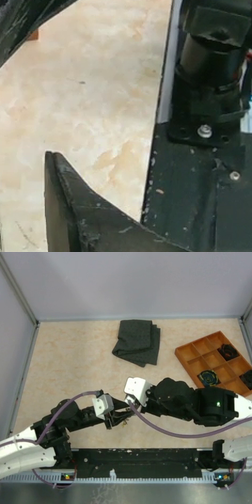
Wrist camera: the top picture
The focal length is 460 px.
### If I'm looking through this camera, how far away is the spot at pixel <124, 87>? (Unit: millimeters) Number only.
537

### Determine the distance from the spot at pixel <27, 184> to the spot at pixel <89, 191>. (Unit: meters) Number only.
0.345

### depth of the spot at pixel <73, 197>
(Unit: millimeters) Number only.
104

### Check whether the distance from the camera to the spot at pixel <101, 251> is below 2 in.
No

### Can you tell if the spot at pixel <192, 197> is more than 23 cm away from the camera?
Yes

